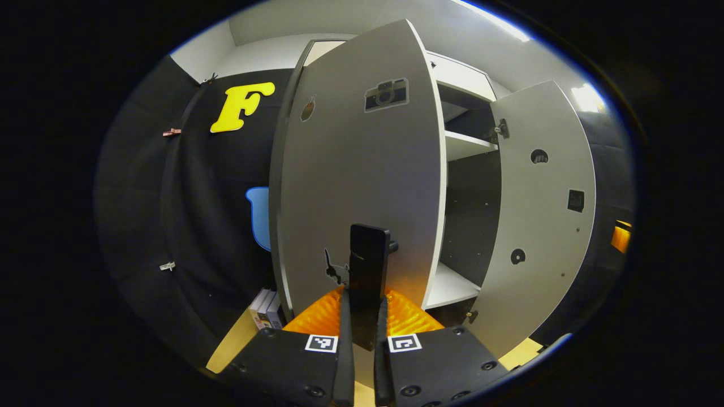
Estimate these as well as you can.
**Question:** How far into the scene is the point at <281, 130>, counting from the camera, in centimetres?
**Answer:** roughly 15.3cm

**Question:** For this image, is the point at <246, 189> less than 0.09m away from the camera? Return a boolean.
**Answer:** false

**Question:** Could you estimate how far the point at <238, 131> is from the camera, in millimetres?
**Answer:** roughly 148mm

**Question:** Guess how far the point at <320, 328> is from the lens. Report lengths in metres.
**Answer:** roughly 0.069m

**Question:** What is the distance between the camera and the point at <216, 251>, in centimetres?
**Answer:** roughly 16.1cm

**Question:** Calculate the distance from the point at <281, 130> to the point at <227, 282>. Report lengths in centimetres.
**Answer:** roughly 22.0cm

